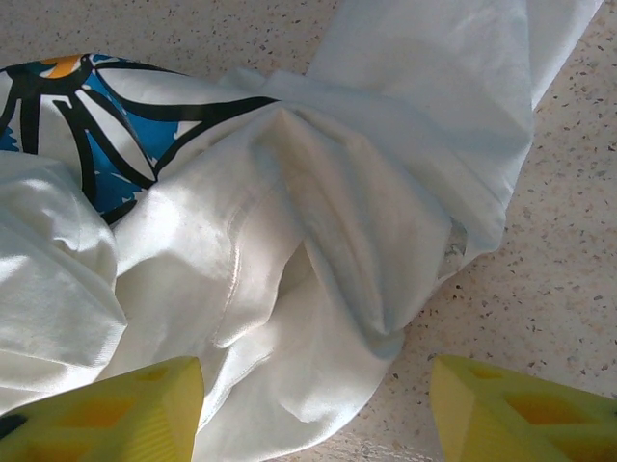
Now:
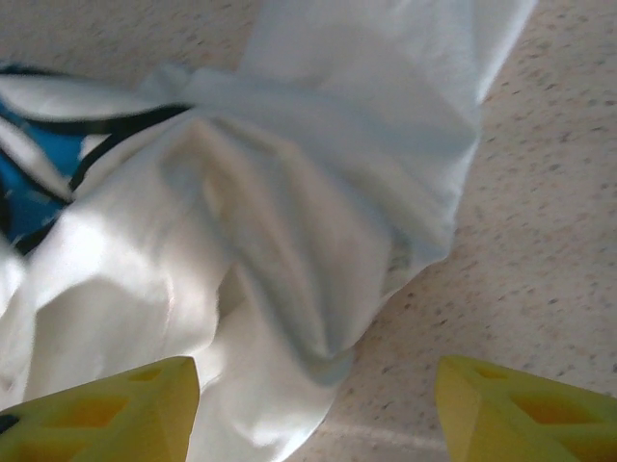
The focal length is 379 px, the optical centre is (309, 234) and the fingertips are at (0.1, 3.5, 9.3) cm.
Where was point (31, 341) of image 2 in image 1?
[106, 306]
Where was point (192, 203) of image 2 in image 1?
[273, 182]
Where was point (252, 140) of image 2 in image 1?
[327, 131]
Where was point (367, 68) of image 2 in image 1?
[429, 77]
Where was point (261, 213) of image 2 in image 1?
[331, 196]
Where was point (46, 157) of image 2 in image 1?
[136, 141]
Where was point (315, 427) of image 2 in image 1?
[362, 406]
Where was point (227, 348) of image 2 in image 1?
[278, 329]
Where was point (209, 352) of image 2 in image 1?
[263, 331]
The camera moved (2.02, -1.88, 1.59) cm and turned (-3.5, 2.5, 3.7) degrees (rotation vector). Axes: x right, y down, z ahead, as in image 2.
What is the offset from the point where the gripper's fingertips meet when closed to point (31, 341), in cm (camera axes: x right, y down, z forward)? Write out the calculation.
Match in image 1: (106, 306)
Lens distortion: small
With the camera's turn undone = (106, 306) rotated by (3.5, -2.5, -3.7) degrees = (91, 297)
Shift in x = 91 - 31 = 60 px
Pixels from centre = 91 - 309 = -218 px
Depth = (focal length * move right - pixels from centre * move ahead) / shift = (379 * 2.02 - (-218) * 1.59) / 60 = (765.58 - (-346.62)) / 60 = 1112.2 / 60 = 18.5 cm
Right of the camera ~ -13.8 cm
Down from the camera ~ 5.3 cm
From the fingertips = (right, down, depth) - fingertips = (-13.8, 5.3, 18.5) - (0.1, 3.5, 9.3) = (-13.9, 1.8, 9.2) cm
Is that point where the fingertips would close? no
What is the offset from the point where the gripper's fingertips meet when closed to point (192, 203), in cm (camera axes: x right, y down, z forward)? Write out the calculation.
Match in image 1: (273, 182)
Lens distortion: small
With the camera's turn undone = (273, 182) rotated by (3.5, -2.5, -3.7) degrees = (252, 161)
Shift in x = 252 - 192 = 60 px
Pixels from centre = 252 - 309 = -57 px
Depth = (focal length * move right - pixels from centre * move ahead) / shift = (379 * 2.02 - (-57) * 1.59) / 60 = (765.58 - (-90.63)) / 60 = 856.21 / 60 = 14.3 cm
Right of the camera = (x - centre x) * depth / focal length = (192 - 309) * 14.3 / 379 = -4.4 cm
Down from the camera = (y - centre y) * depth / focal length = (203 - 234) * 14.3 / 379 = -1.2 cm
From the fingertips = (right, down, depth) - fingertips = (-4.4, -1.2, 14.3) - (0.1, 3.5, 9.3) = (-4.5, -4.7, 5.0) cm
Is that point where the fingertips would close? no
